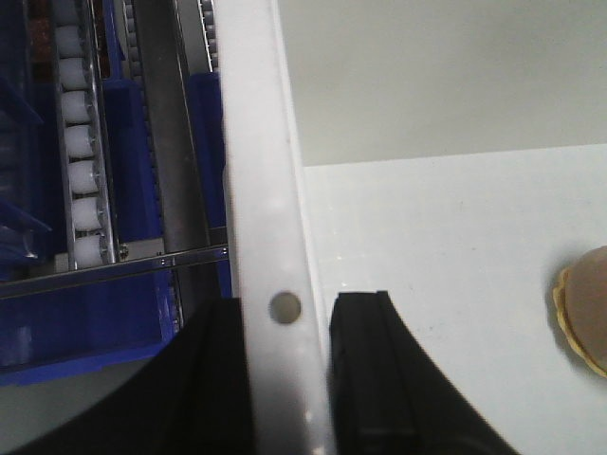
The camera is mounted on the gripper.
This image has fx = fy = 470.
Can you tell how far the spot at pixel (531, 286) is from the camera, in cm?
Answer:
roughly 33.1 cm
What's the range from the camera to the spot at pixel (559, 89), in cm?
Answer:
roughly 29.4 cm
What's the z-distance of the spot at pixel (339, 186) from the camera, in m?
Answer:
roughly 0.340 m
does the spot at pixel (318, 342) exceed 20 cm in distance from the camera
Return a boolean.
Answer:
false
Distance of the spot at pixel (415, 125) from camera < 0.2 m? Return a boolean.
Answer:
false
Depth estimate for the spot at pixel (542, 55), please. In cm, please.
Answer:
roughly 25.8 cm
